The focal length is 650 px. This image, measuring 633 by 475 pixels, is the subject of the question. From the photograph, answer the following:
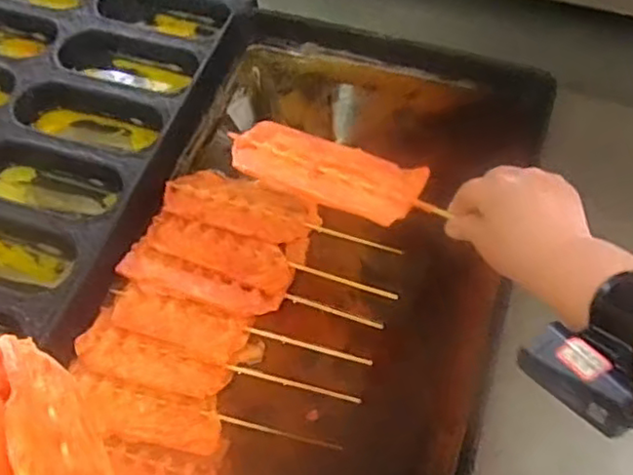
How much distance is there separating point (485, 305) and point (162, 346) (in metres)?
0.31

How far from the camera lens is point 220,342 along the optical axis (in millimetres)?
623

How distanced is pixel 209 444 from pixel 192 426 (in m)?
0.02

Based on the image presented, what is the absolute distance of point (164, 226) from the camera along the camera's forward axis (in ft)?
2.31

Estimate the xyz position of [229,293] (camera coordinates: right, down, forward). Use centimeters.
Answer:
(-8.6, 5.8, 65.3)

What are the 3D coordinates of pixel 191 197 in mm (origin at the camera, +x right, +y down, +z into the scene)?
(-136, -41, 726)

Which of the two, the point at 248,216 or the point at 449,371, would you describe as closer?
the point at 449,371

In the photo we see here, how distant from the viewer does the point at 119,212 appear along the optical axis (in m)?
0.69

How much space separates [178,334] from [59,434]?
0.31 meters

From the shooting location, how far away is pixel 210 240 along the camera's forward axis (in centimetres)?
69.0

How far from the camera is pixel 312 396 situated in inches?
23.58

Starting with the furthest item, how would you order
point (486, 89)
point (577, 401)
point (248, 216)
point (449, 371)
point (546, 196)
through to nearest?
1. point (486, 89)
2. point (248, 216)
3. point (449, 371)
4. point (546, 196)
5. point (577, 401)

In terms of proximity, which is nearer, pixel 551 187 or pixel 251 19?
pixel 551 187

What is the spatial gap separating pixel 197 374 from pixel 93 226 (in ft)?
0.62

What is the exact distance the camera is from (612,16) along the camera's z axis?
37.03 inches

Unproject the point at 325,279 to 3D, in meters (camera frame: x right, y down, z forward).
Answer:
(0.010, 0.045, 0.661)

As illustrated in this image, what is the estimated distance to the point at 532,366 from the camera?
1.227 ft

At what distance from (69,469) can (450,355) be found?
387 mm

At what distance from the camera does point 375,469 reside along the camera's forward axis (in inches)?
22.03

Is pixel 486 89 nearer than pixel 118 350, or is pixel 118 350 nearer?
pixel 118 350

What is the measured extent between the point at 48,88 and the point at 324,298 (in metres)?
0.42

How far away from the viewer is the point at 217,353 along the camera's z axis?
61.7 centimetres

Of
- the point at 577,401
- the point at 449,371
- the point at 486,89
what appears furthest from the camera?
the point at 486,89
